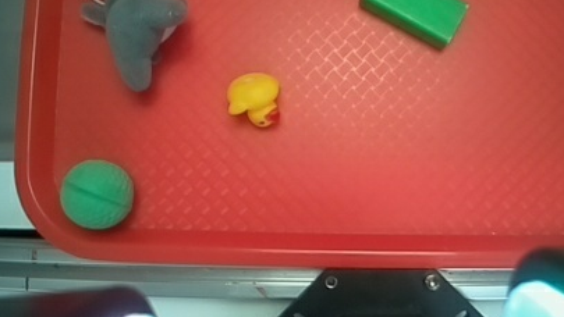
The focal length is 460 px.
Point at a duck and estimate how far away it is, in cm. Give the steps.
Location: (256, 99)
Opposite edges: (252, 72), (252, 124)
Apparent span = 124 - 72 = 52 px
Physical span: about 2.9 cm
Distance = focal length * physical span / apparent span = 460 * 2.9 / 52 = 25.7 cm
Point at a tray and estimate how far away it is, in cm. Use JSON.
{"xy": [478, 149], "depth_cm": 28.6}
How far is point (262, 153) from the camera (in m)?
0.281
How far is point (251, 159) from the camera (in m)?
0.281
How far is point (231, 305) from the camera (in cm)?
27.9
